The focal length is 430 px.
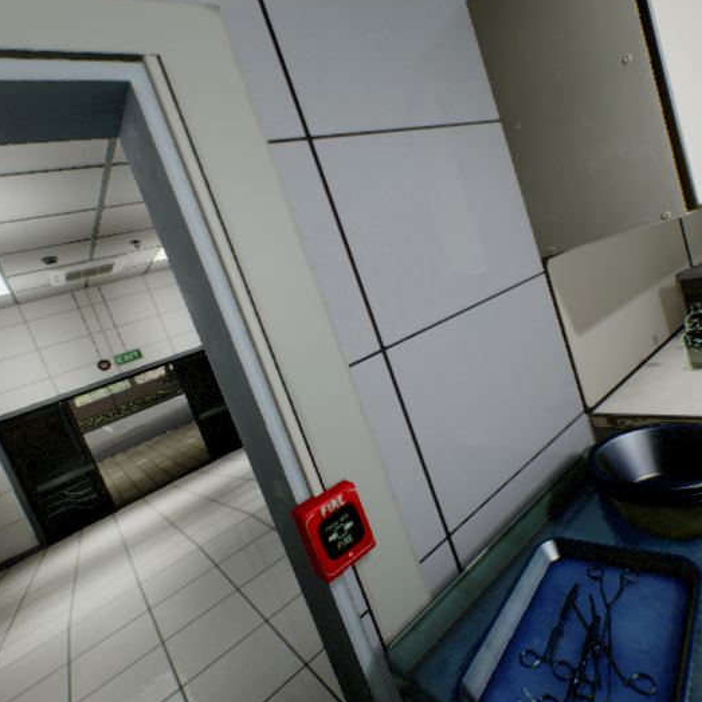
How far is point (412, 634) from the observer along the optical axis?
2.94ft

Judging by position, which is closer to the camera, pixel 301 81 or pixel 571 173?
pixel 301 81

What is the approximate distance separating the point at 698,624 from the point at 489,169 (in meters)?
1.17

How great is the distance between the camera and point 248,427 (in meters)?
0.92

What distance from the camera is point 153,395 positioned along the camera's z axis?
32.7 m

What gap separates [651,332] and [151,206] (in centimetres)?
188

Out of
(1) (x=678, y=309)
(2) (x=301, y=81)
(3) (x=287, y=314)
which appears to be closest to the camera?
(3) (x=287, y=314)

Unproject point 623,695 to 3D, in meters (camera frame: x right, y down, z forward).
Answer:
(0.44, 0.56, 0.69)

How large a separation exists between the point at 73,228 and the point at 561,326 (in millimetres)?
5168

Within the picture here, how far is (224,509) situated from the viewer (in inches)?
183

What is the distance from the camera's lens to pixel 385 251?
1022mm

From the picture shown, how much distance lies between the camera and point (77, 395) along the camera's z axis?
7.77 metres

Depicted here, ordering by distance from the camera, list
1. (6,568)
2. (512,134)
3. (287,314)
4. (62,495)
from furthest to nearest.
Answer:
1. (62,495)
2. (6,568)
3. (512,134)
4. (287,314)

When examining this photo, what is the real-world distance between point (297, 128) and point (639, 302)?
5.05 ft

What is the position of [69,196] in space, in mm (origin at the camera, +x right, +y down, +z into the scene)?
(-2556, -1401, 3960)

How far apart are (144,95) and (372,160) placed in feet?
1.61

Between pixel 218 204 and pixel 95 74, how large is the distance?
0.89 ft

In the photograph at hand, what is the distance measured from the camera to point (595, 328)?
1509 millimetres

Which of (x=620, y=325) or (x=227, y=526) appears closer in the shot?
(x=620, y=325)

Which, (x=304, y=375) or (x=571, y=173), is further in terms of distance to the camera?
(x=571, y=173)

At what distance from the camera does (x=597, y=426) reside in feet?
4.65

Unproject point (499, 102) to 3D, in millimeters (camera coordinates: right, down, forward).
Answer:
(456, -757, 1302)

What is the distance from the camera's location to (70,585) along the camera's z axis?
429 centimetres
